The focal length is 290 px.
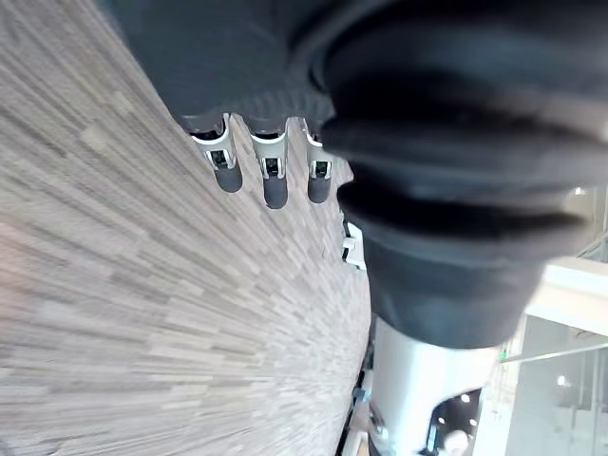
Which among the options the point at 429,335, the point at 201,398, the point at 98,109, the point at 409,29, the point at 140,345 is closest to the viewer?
the point at 409,29

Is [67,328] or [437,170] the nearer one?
[437,170]

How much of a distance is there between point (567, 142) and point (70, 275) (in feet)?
2.544

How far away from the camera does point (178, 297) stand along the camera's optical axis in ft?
2.886

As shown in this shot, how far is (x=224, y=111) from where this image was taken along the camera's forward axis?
0.082 metres

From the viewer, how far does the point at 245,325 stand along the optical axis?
129.7cm

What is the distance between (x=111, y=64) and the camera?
1.866ft

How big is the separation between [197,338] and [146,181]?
579 mm

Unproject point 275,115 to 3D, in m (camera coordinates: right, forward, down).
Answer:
(-0.011, 0.089, -0.038)

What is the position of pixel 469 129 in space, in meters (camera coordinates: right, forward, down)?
(0.025, 0.045, -0.017)

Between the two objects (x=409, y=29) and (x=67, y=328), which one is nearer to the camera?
(x=409, y=29)

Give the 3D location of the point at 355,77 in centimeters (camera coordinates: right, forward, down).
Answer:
(0.8, 5.3, -2.9)

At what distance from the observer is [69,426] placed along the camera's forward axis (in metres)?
0.665

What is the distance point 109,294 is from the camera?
26.85 inches

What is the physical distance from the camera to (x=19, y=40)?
439mm

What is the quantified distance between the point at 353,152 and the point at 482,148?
2.6cm

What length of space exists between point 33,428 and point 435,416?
2.817 ft

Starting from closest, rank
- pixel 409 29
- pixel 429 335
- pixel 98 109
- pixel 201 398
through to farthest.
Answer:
pixel 409 29
pixel 429 335
pixel 98 109
pixel 201 398

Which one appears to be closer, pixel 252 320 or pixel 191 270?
pixel 191 270

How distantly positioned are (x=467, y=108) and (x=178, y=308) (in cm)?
98.1

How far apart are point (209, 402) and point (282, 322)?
56.9 centimetres

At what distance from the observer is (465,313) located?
0.209ft

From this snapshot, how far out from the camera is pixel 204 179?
33.77 inches
